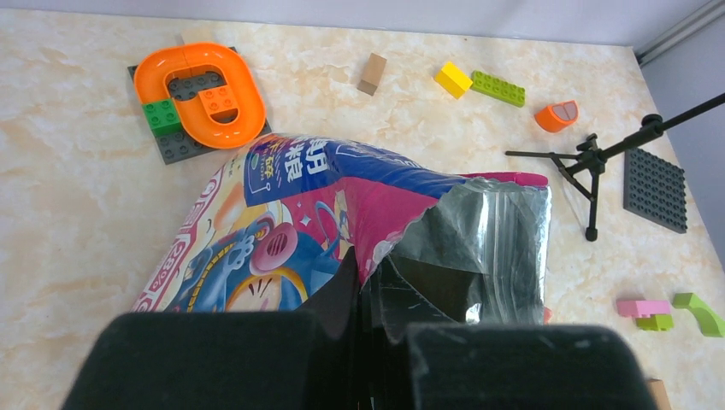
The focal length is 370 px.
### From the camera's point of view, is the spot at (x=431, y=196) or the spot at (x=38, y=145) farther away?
spot at (x=38, y=145)

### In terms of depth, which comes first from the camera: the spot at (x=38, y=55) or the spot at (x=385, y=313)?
spot at (x=385, y=313)

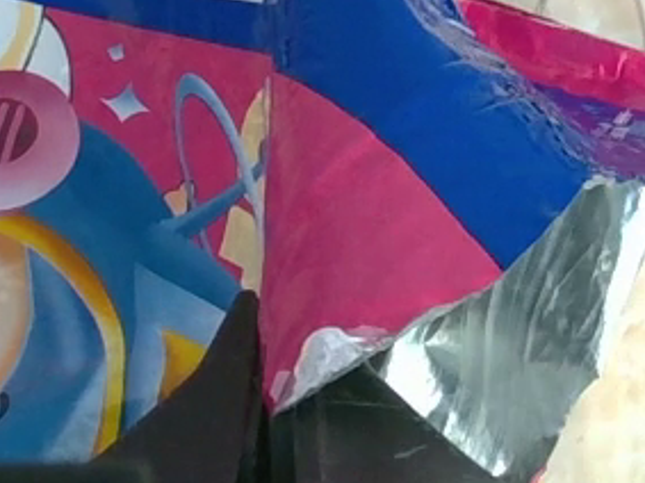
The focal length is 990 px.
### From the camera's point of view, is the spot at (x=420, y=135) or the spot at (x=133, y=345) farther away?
spot at (x=133, y=345)

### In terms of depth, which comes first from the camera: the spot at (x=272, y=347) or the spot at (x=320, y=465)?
spot at (x=320, y=465)

